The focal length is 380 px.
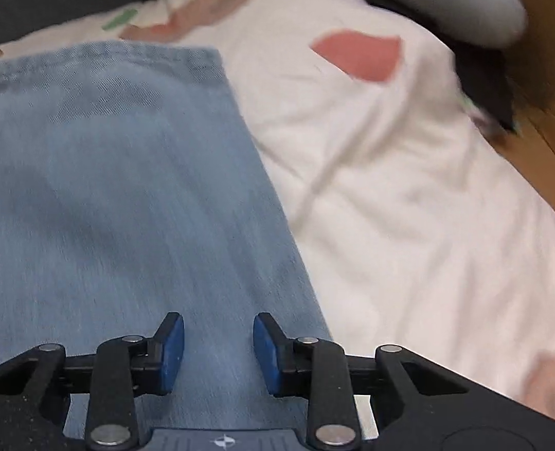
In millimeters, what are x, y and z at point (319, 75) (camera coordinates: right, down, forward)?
(36, -119, 293)

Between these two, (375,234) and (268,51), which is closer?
(375,234)

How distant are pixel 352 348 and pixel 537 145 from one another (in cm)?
37.3

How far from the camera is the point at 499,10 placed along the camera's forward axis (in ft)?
1.03

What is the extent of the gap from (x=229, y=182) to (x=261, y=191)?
17 millimetres

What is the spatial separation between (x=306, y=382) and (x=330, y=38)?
0.30 m

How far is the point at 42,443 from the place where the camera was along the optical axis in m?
0.05

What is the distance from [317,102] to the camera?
28.2 cm

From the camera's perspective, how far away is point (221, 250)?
0.575 ft

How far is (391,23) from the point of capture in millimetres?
310

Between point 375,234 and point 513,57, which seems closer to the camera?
point 375,234

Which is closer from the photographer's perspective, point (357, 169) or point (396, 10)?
point (357, 169)

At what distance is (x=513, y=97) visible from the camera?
423 millimetres

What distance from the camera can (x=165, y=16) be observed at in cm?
37.5

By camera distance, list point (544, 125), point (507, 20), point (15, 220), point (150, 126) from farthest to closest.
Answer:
point (544, 125) > point (507, 20) > point (150, 126) > point (15, 220)

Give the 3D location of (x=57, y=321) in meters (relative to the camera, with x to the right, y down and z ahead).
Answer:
(-0.093, 0.041, 0.142)

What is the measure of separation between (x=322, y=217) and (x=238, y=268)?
0.278 feet

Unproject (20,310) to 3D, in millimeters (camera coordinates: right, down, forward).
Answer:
(-112, 37, 140)

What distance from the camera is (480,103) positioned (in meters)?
0.35

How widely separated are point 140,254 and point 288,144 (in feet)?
0.46

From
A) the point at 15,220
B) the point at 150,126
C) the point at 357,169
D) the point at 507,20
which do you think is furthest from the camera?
the point at 507,20

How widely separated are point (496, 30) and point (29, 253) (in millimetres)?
449

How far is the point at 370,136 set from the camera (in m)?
0.28
